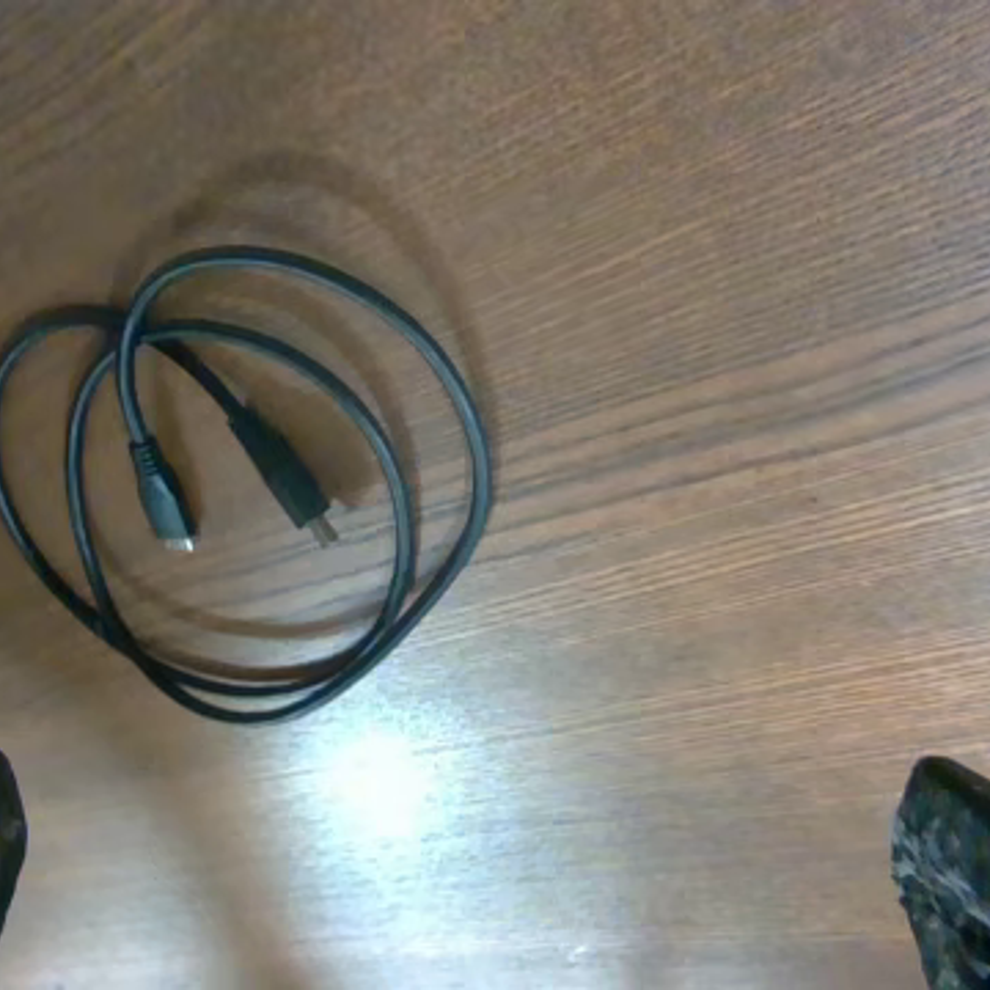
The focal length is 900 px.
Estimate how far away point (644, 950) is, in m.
0.343
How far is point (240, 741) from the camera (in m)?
0.368
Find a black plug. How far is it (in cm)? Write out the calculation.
Position in the image: (284, 471)
Edge pixels: (242, 408), (332, 543)
Size in pixels = sqrt((332 - 242)^2 + (543 - 408)^2) = 162 px
Real size: about 5.4 cm
Distance from the camera = focal length * real size / size in pixels = 900 * 5.4 / 162 = 30.0 cm
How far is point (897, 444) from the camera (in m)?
0.229
